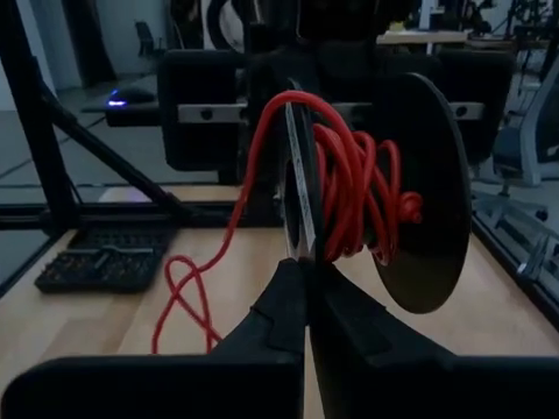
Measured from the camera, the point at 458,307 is 49 cm away.
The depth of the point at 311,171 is 10 cm.
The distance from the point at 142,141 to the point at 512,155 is 321 cm.
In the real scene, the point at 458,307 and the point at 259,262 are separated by 28 cm, point to point.
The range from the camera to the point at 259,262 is 58 cm.
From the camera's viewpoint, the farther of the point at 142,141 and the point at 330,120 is the point at 142,141.
